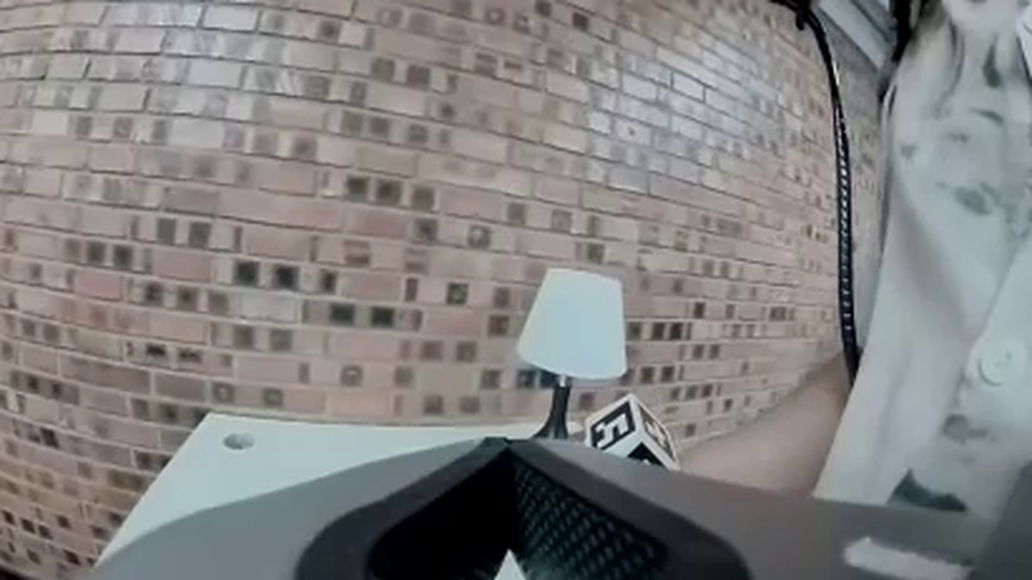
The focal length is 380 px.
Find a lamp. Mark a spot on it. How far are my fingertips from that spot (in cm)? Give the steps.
Where the fingertips would meet: at (523, 435), depth ≈ 11.0 cm
Lamp: at (573, 322), depth ≈ 66.9 cm
Forward = object depth − fingertip depth = 66.9 − 11.0 = 55.9 cm
Right of the fingertips ≈ 13.0 cm
Down from the fingertips ≈ 5.8 cm
Total distance = √(forward² + right² + down²) = √(55.9² + 13.0² + 5.8²) = 57.7 cm
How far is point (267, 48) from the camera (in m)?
0.607
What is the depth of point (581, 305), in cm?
68.3
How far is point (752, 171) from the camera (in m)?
1.022
